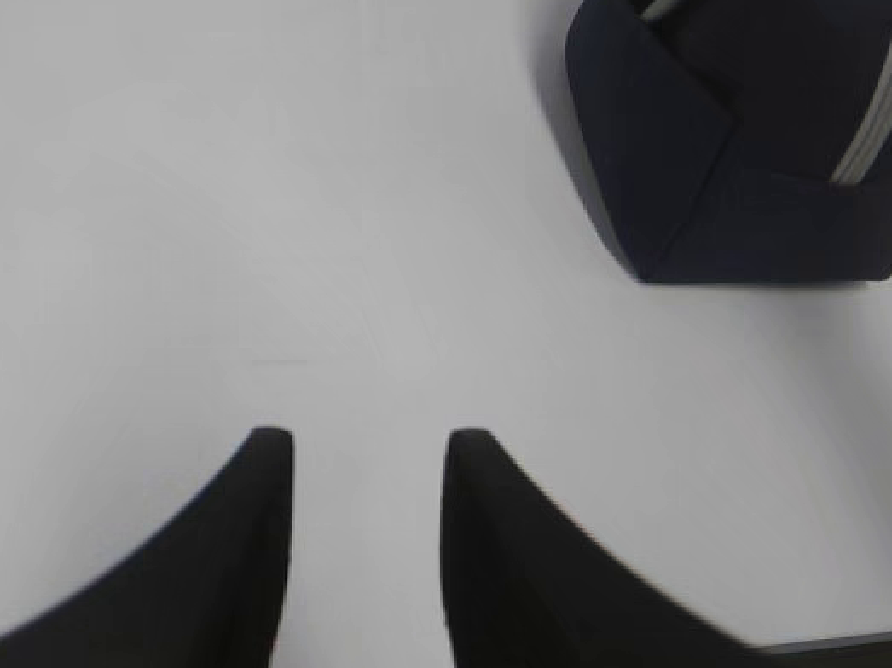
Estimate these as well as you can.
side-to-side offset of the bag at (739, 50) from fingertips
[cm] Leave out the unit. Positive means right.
+16.5
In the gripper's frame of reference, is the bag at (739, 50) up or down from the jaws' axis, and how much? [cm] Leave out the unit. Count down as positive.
-4.3
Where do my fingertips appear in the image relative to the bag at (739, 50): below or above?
below
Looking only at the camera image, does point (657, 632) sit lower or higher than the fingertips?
lower
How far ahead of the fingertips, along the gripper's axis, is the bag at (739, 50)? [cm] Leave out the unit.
29.5
